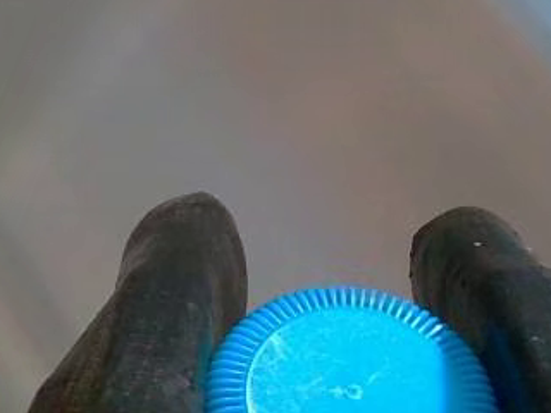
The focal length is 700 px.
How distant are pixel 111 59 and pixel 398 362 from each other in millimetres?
210

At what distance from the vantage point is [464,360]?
73mm

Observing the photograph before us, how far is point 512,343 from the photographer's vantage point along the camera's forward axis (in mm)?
69

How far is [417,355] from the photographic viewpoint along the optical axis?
73mm

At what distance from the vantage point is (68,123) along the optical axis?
27.2 cm

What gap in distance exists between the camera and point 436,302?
89 mm

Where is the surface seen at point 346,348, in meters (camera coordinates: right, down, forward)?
(0.007, 0.015, 0.073)

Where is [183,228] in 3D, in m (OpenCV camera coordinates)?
(-0.011, 0.003, 0.086)

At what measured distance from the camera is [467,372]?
72mm

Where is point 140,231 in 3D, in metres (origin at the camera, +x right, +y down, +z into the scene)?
(-0.017, 0.003, 0.089)

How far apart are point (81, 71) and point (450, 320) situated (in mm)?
211

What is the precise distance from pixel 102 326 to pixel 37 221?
23.7cm

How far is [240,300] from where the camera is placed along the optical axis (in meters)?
0.090

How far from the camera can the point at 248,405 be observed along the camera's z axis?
0.227 feet

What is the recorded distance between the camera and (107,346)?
6.5 cm
